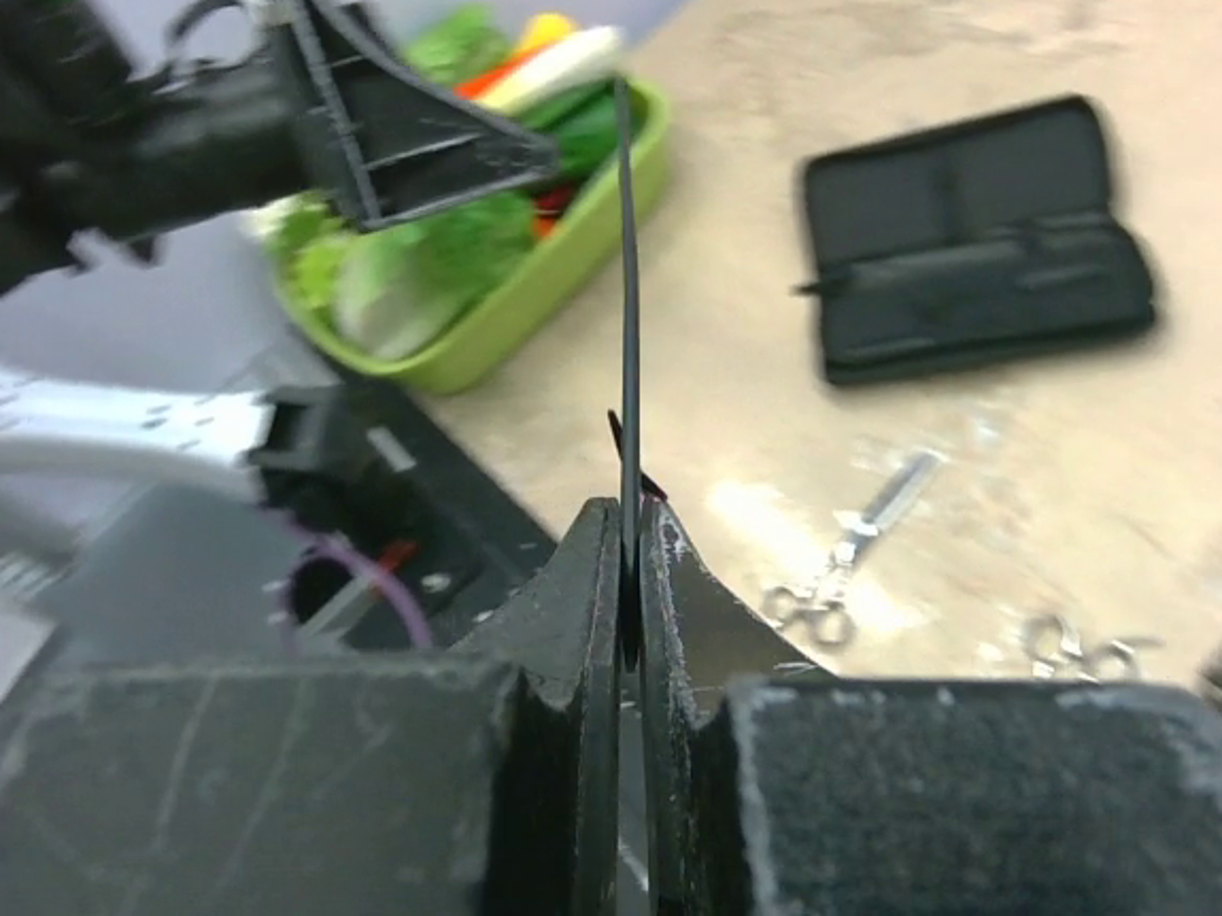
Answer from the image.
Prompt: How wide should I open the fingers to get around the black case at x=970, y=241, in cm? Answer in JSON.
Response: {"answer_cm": 22.2}

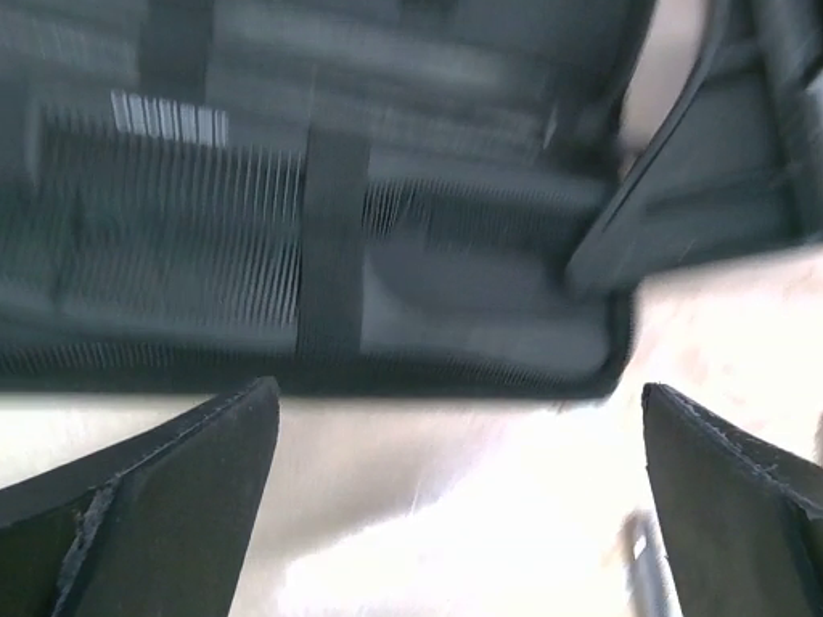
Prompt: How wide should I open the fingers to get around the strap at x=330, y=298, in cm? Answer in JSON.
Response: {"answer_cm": 1.8}

